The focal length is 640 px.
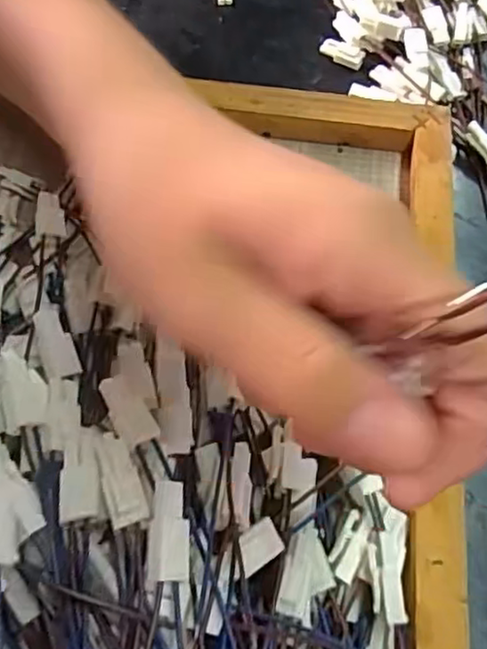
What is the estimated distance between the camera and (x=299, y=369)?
147 millimetres

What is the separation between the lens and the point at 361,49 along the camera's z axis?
13.63 inches

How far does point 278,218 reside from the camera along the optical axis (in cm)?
14.7

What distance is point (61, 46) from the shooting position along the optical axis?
7.95 inches

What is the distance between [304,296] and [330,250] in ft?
0.045

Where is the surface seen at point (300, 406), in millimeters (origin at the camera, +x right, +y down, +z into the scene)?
(13, 17, 152)

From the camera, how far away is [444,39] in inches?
13.54

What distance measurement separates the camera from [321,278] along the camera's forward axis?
0.149 metres

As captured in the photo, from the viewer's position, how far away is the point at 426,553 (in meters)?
0.241

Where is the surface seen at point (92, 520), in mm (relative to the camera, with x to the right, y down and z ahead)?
(-42, 52, 201)

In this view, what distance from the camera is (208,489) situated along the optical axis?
0.227 meters

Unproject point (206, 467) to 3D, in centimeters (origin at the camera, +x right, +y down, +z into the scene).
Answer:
(-1.1, 4.4, 22.9)

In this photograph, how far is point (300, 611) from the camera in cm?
21.6
